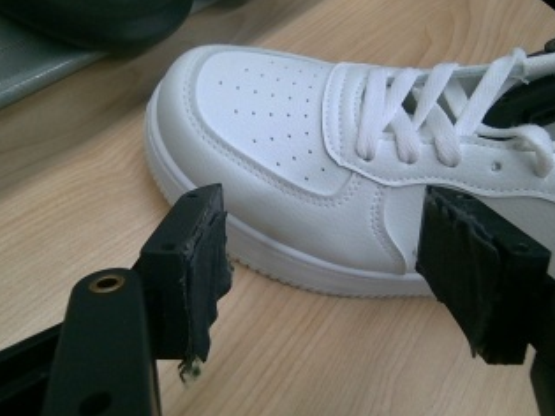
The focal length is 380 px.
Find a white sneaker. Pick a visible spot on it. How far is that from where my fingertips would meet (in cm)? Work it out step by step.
Where the fingertips would meet: pixel (319, 214), depth ≈ 11.2 cm
White sneaker: pixel (286, 126), depth ≈ 16.1 cm
Ahead = object depth - fingertip depth = 16.1 - 11.2 = 4.9 cm
Right of the fingertips ≈ -1.0 cm
Down from the fingertips ≈ -3.6 cm
Distance = √(ahead² + right² + down²) = √(4.9² + (-1.0)² + (-3.6)²) = 6.2 cm
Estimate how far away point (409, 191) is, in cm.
15.8
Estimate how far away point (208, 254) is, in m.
0.086
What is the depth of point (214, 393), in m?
0.157
